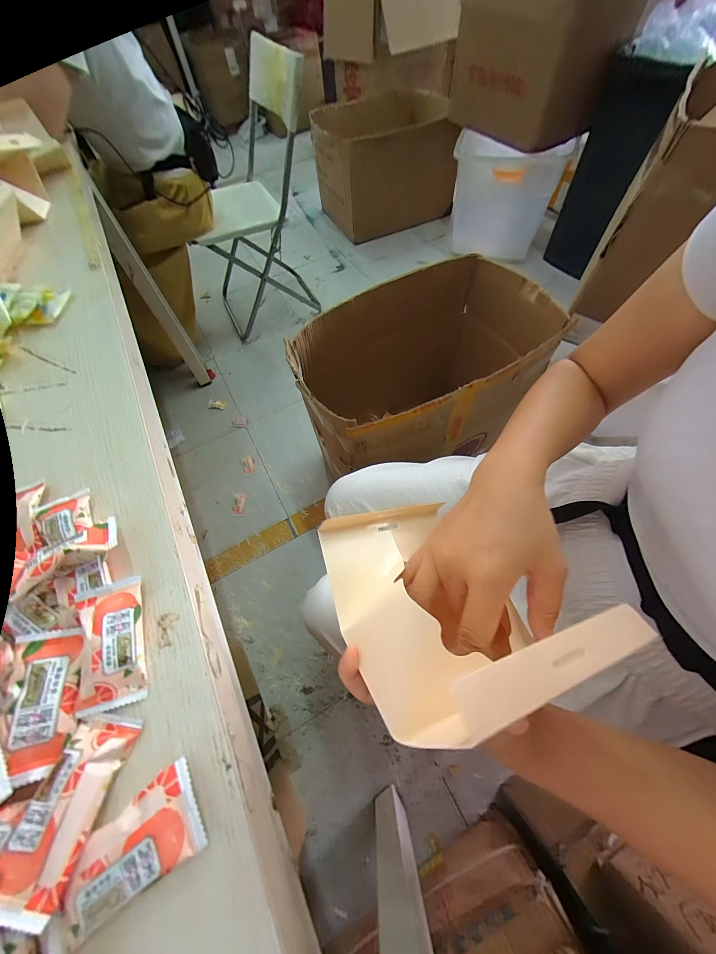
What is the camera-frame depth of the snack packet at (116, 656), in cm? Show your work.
Opposite edges: (116, 582), (115, 710)
True size across the view ≈ 8.4 cm
Size in the image = √((116 − 115)² + (710 − 582)²) = 128 px
Focal length ≈ 300 px
Distance = focal length × true size / size in the image = 300 × 8.4 / 128 = 19.7 cm
